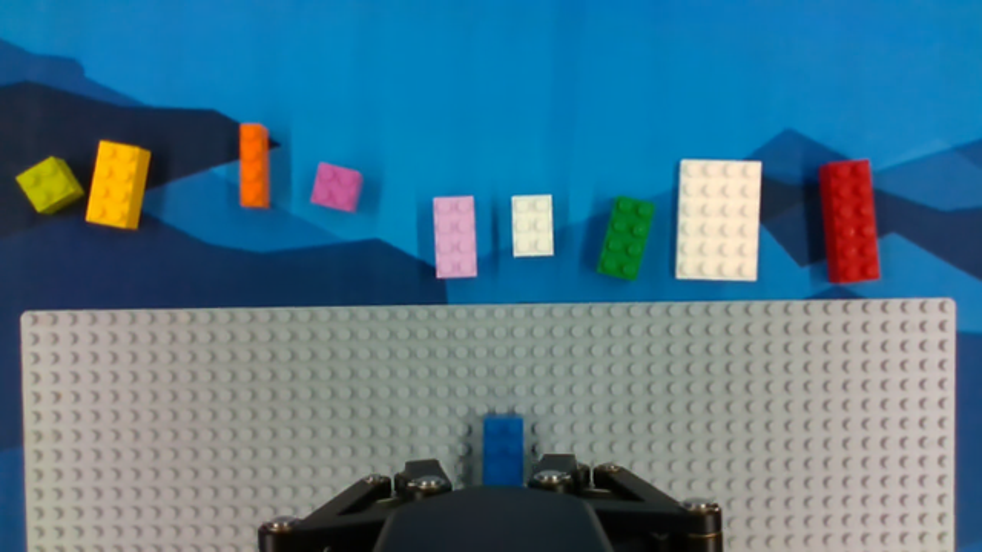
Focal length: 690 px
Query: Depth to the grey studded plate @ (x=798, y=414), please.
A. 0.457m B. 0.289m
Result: B
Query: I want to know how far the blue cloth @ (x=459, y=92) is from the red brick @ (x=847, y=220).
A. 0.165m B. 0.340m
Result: A
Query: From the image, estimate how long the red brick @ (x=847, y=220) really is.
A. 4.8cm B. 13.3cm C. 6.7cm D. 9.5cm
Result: A
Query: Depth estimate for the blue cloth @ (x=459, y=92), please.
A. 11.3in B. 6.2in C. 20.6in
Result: A
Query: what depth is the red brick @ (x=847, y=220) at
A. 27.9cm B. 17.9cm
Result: A
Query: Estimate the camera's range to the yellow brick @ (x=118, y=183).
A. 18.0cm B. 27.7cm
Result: B
